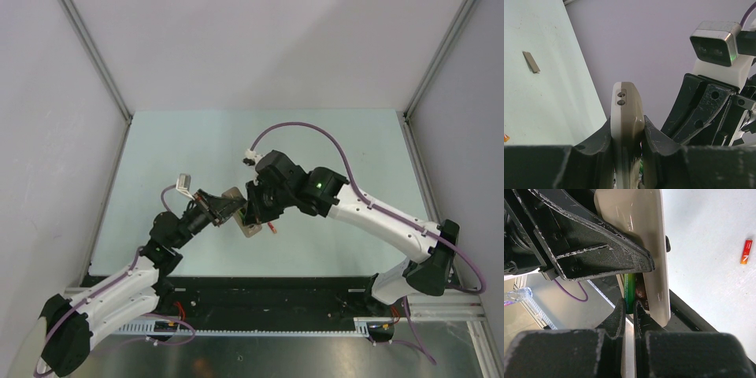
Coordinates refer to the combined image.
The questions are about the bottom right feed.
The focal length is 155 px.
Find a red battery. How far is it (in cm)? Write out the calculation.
Location: (746, 252)
Endpoints: (743, 264), (749, 239)
Size in pixels = sqrt((749 - 743)**2 + (264 - 239)**2) = 26 px
Actual size ~ 4.5 cm
Depth = focal length * actual size / size in pixels = 155 * 4.5 / 26 = 26.8 cm
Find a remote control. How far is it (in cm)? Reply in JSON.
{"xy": [647, 236], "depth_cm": 10.3}
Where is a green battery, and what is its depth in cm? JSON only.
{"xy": [630, 289], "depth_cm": 13.1}
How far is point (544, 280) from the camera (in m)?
0.641
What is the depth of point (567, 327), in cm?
64.3
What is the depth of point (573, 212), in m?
0.103
